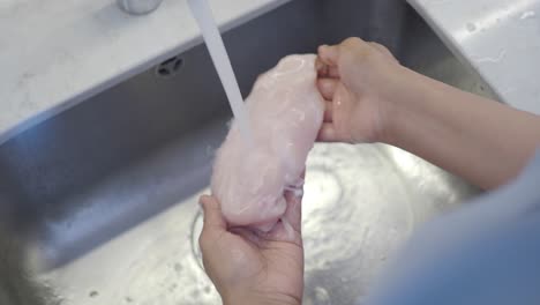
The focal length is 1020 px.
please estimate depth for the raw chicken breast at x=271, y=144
Approximately 38.9 in
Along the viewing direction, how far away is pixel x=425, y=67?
Approximately 45.7 in
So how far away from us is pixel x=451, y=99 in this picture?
Approximately 37.0 in
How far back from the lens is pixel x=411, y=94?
Approximately 37.9 in
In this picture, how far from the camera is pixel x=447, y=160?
Approximately 37.4 in
